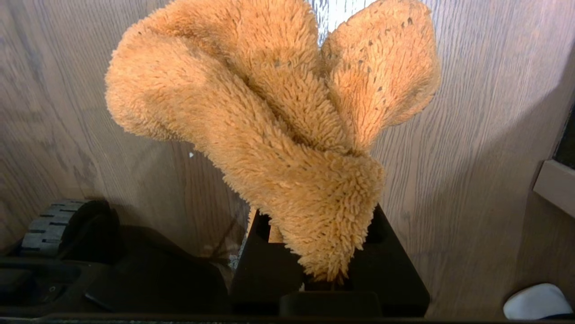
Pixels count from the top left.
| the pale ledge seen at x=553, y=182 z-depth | 0.461 meters. |
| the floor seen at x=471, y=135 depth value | 0.466 meters. |
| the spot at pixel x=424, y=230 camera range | 0.540 meters. |
